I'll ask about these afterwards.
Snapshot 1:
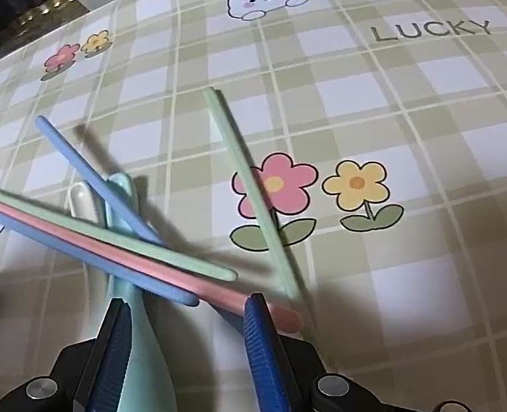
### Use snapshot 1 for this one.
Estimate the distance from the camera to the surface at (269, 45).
about 26.7 centimetres

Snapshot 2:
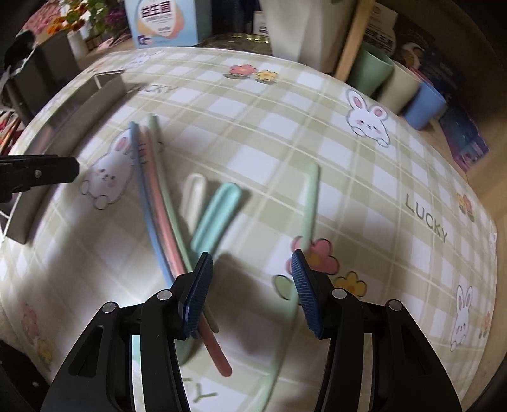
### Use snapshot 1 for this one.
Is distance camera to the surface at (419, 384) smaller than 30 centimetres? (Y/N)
Y

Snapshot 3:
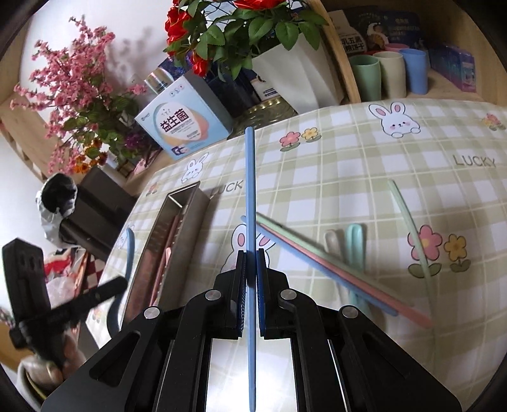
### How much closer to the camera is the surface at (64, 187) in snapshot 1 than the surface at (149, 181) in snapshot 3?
40.8 centimetres

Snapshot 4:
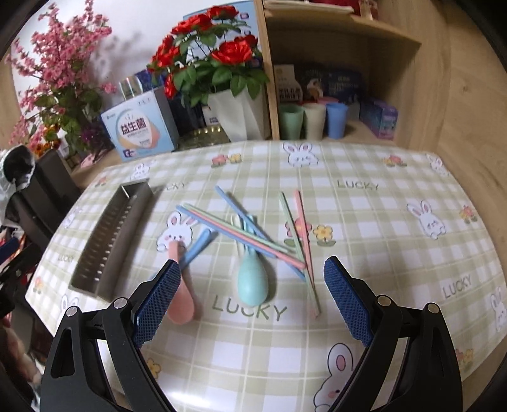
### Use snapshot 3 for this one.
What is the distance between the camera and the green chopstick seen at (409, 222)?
about 15.2 centimetres

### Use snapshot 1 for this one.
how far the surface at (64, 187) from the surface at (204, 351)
about 14.3 centimetres

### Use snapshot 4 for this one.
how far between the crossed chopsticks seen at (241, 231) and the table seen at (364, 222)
about 20.2 centimetres

